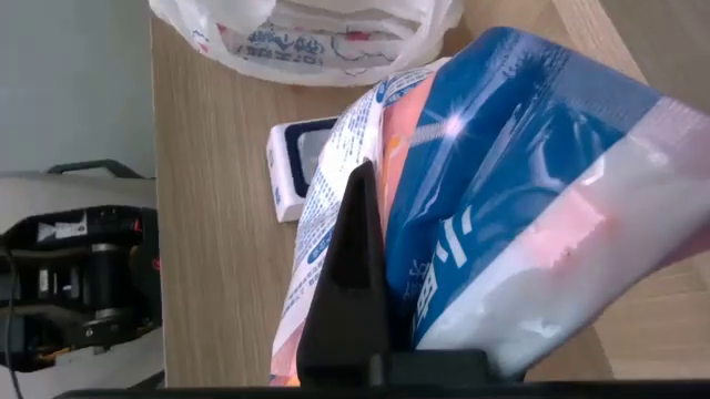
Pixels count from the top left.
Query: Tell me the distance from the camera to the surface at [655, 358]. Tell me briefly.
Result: The depth of the surface at [655, 358] is 0.350 meters.
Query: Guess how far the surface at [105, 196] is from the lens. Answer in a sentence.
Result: As far as I can tell, the surface at [105, 196] is 0.858 meters from the camera.
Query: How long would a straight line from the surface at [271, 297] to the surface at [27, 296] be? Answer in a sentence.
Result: The distance separating the surface at [271, 297] and the surface at [27, 296] is roughly 0.623 meters.
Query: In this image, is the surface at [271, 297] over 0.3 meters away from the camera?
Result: Yes.
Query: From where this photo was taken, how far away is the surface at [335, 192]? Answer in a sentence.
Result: From the lens, the surface at [335, 192] is about 0.130 meters away.
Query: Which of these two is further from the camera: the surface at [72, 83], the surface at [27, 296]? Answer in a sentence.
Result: From the camera's viewpoint, the farther of the surface at [72, 83] and the surface at [27, 296] is the surface at [72, 83].
